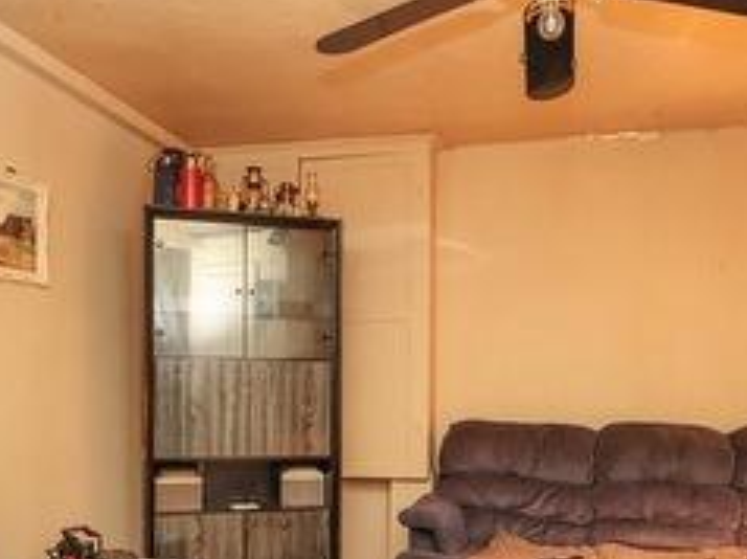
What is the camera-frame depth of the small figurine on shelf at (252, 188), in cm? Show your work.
Edges: (256, 164), (252, 211)
Physical size parallel to the image plane ≈ 22.2 cm
Size in the image = √((256 − 252)² + (211 − 164)²) = 47 px
Focal length ≈ 850 px
Distance from the camera = focal length × physical size / size in the image = 850 × 22.2 / 47 = 401.5 cm
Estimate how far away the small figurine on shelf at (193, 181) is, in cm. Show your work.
Edges: (193, 153), (193, 209)
Physical size parallel to the image plane ≈ 25.7 cm
Size in the image = 209 − 153 = 56 px
Distance from the camera = focal length × physical size / size in the image = 850 × 25.7 / 56 = 390.1 cm
